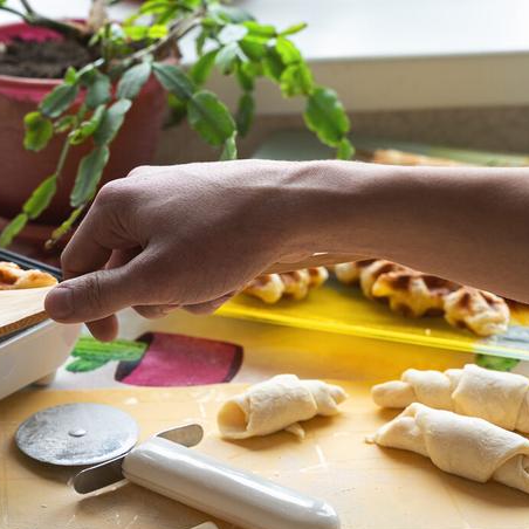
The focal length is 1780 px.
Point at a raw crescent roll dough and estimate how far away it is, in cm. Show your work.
Pixel: (277, 406)
Endpoints: (217, 421), (344, 391)
Span in pixels = √((344 - 217)² + (421 - 391)²) = 130 px
Physical span ≈ 6.4 cm
Depth = focal length × physical span / span in pixels = 1780 × 6.4 / 130 = 87.6 cm
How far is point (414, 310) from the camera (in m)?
0.965
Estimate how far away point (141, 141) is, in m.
1.049
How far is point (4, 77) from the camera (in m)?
1.026
